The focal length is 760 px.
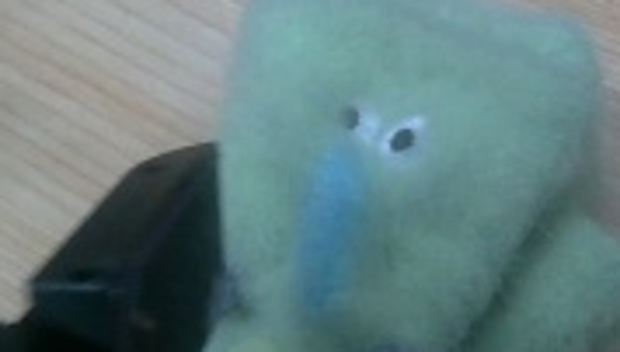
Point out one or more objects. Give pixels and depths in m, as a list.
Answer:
- green gloves (405, 182): 0.125 m

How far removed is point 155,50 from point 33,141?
0.038m

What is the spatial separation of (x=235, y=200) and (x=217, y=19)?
0.078 meters

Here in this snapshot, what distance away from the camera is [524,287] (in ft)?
0.434

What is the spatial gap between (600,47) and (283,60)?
87 millimetres

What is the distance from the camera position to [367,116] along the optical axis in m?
0.130

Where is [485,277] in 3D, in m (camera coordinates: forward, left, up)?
(0.124, -0.029, -0.017)

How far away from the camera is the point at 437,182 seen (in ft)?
0.407

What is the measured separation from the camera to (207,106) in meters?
0.192

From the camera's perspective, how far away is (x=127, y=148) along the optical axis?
0.191m

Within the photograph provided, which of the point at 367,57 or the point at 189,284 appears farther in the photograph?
the point at 367,57

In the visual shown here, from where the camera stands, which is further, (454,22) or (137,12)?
(137,12)

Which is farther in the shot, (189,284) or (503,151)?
(503,151)

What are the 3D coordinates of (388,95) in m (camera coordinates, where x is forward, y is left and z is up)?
(0.130, -0.014, 0.014)

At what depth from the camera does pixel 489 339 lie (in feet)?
0.425

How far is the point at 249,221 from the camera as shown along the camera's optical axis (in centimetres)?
13.7

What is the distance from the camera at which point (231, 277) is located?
13.6 cm

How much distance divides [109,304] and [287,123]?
0.071 meters
